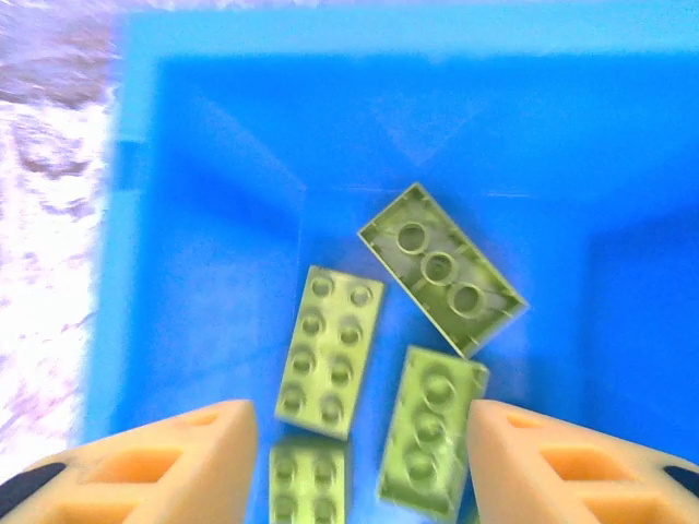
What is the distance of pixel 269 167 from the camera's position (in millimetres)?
158

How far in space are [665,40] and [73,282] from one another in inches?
9.97

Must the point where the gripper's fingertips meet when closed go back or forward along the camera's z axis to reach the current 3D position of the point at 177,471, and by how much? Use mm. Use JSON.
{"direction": "back", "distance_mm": 31}

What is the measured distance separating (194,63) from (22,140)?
0.20 metres

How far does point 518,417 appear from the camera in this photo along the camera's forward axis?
8.0 cm

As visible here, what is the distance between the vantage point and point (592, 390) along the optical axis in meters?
0.16

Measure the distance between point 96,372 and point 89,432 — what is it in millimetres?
14

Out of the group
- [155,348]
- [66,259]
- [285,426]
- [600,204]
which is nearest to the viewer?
[155,348]

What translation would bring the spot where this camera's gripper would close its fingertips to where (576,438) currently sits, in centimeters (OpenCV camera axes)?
(3.5, -0.6, -2.2)

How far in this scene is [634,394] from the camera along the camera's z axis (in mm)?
133

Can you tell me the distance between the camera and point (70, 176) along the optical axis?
225mm

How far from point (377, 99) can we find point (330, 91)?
0.041 ft

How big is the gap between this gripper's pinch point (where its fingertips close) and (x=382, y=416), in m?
0.10

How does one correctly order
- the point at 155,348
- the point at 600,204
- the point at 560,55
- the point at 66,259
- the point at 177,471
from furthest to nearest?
1. the point at 66,259
2. the point at 600,204
3. the point at 155,348
4. the point at 560,55
5. the point at 177,471

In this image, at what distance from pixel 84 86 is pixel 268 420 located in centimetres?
20.0

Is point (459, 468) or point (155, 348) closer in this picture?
point (155, 348)

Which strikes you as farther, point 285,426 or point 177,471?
point 285,426

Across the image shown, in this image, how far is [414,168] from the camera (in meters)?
0.16

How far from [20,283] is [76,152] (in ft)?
0.25

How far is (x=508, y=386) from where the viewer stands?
179 millimetres

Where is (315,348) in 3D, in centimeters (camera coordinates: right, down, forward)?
(-1.6, 3.5, 17.4)

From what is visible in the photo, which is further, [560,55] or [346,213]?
[346,213]

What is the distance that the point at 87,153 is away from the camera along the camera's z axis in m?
0.22

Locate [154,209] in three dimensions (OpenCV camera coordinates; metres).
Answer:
(-0.048, -0.013, 0.102)

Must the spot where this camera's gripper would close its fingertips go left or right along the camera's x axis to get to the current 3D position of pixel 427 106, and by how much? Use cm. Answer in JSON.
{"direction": "right", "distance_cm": 1.8}

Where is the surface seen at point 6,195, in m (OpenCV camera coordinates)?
(-0.190, -0.036, 0.231)

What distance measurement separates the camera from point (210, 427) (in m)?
0.07
